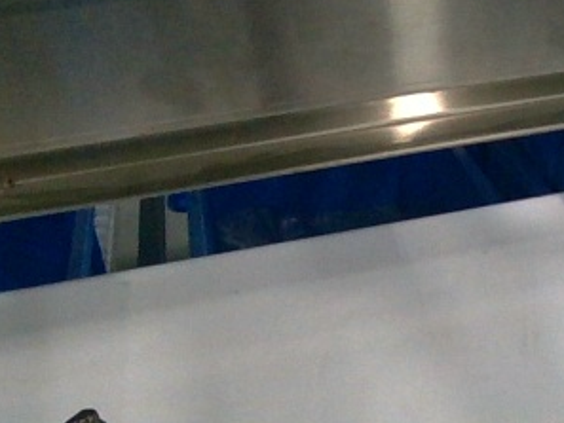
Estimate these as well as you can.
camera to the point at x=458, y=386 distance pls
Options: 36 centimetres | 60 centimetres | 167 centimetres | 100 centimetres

36 centimetres

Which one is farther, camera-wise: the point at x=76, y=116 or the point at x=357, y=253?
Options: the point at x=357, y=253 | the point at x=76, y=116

the point at x=357, y=253

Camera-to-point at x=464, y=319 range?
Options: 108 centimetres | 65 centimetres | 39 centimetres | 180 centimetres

39 centimetres

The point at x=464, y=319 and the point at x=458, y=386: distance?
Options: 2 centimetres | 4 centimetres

4 centimetres

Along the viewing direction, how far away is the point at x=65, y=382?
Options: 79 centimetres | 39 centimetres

39 centimetres

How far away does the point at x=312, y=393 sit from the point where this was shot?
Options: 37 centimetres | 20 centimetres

37 centimetres

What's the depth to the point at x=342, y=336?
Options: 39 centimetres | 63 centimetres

39 centimetres

